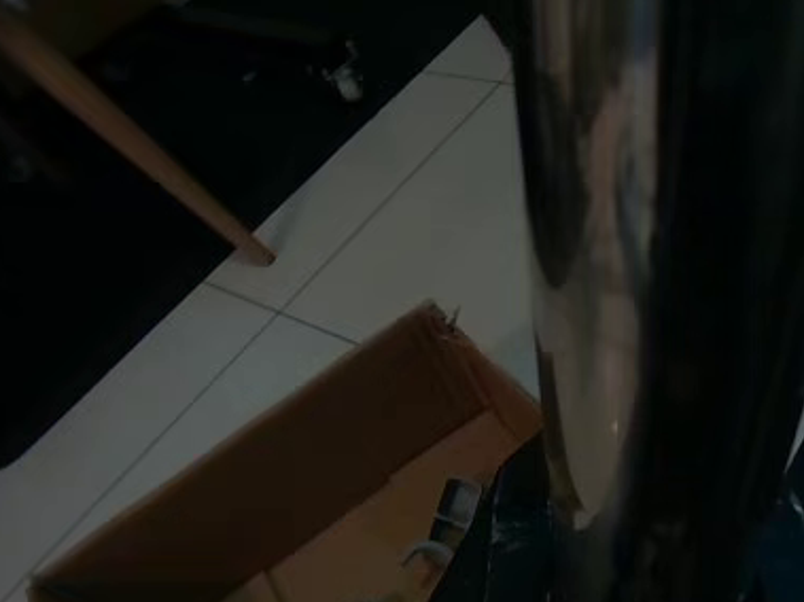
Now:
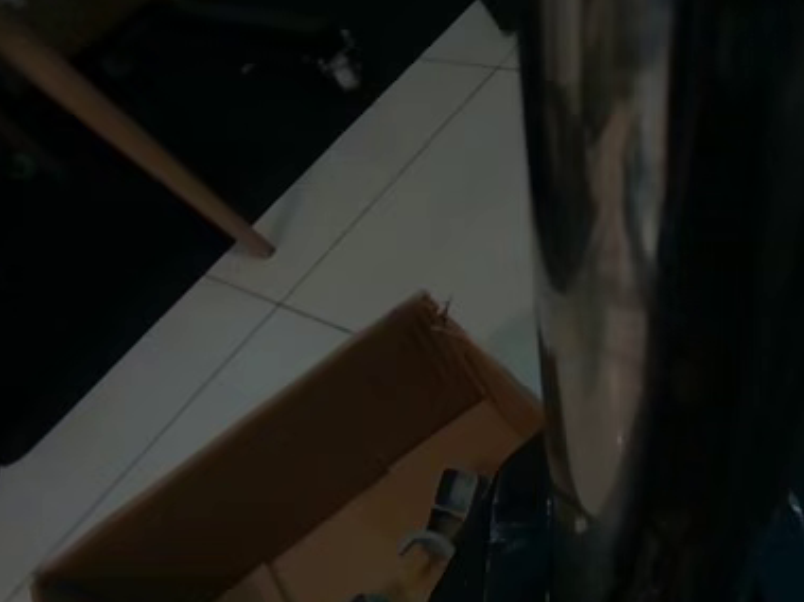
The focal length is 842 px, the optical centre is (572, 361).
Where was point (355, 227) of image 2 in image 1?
[357, 237]
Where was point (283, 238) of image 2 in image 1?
[283, 246]
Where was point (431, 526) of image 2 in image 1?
[433, 536]
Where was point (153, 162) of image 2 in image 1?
[157, 167]
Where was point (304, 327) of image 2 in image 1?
[305, 335]
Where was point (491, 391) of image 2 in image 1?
[494, 401]
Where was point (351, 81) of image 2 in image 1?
[354, 92]
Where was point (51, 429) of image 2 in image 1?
[45, 433]
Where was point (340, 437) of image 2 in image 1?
[342, 446]
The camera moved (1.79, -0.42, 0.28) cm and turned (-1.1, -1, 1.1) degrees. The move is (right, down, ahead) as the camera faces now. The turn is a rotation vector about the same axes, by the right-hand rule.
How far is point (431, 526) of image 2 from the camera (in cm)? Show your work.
In image 1: (433, 536)
Lens distortion: small
Without the rotation = (433, 536) rotated by (1.1, 1, -1.1) degrees = (452, 521)
Disparity in x = 452 - 431 = 21 px
Pixels from centre = 452 - 572 = -120 px
Depth = (focal length * move right - pixels from centre * move ahead) / disparity = (842 * 1.79 - (-120) * 0.28) / 21 = (1507.18 - (-33.6)) / 21 = 1540.78 / 21 = 73.4 cm
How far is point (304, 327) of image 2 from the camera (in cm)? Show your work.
In image 1: (305, 335)
Lens distortion: small
Without the rotation = (305, 335) rotated by (1.1, 1, -1.1) degrees = (320, 324)
Disparity in x = 320 - 304 = 16 px
Pixels from centre = 320 - 572 = -252 px
Depth = (focal length * move right - pixels from centre * move ahead) / disparity = (842 * 1.79 - (-252) * 0.28) / 16 = (1507.18 - (-70.56)) / 16 = 1577.74 / 16 = 98.6 cm
